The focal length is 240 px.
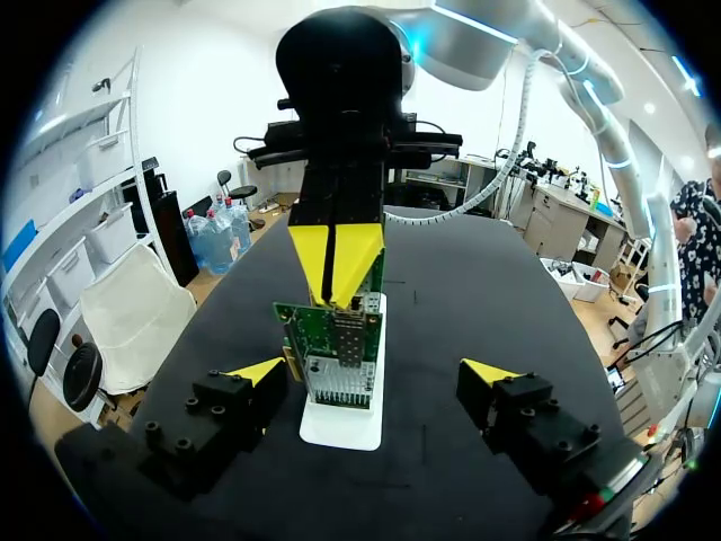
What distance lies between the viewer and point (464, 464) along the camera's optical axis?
0.538ft

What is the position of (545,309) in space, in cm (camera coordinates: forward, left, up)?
(34.7, -32.0, -6.2)

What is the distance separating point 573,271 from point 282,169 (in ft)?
12.128

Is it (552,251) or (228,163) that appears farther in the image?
(228,163)

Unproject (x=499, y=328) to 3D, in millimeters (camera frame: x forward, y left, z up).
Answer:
(315, -193, -80)

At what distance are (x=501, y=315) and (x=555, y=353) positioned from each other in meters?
0.115

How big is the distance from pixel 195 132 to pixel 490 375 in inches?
102.62

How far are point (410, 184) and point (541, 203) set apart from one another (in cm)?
146.1

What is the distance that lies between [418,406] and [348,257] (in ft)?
0.660

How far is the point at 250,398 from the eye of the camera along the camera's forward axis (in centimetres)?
6.6

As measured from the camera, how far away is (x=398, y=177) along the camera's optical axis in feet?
7.677

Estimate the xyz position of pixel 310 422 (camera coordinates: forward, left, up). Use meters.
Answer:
(0.199, 0.061, -0.146)

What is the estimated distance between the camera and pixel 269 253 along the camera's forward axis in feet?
1.493

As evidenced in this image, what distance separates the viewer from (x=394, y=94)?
4.29 inches

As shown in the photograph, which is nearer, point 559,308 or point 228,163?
point 559,308

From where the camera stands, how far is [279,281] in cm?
38.6

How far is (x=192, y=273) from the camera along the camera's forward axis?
5.026ft

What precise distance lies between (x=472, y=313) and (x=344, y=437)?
257 mm

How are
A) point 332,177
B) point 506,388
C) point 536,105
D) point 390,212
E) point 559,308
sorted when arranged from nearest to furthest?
point 506,388
point 332,177
point 559,308
point 390,212
point 536,105

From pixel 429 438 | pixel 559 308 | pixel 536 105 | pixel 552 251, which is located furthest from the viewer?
pixel 536 105

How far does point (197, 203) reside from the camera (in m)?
1.785

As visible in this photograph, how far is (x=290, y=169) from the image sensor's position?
3001 mm

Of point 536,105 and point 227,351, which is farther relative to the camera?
point 536,105
